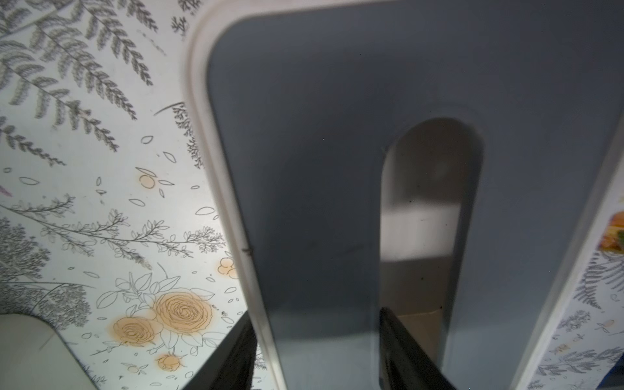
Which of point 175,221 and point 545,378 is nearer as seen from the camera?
point 175,221

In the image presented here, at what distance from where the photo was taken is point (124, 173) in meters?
0.116

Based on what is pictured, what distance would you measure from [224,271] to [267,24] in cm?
13.4

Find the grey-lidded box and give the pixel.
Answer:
(304, 168)

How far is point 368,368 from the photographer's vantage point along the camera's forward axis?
0.088 m

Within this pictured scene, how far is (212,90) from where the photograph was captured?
51 millimetres

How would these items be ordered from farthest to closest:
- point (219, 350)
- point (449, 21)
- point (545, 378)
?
point (545, 378) > point (219, 350) > point (449, 21)

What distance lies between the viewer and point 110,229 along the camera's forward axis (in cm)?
12.8

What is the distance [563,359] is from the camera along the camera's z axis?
20.5 cm

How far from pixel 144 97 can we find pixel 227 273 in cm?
10.2

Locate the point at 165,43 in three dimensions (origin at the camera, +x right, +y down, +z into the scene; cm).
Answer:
(-6.6, -6.3, 9.5)

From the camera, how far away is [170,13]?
0.300 feet

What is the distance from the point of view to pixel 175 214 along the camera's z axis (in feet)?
0.414

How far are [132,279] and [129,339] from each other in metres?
0.057

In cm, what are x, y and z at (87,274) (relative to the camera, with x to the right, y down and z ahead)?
(-14.5, 4.6, 13.9)

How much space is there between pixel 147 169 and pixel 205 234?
0.147ft

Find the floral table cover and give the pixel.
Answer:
(100,219)

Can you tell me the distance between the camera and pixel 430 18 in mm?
50

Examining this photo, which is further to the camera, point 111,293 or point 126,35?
point 111,293
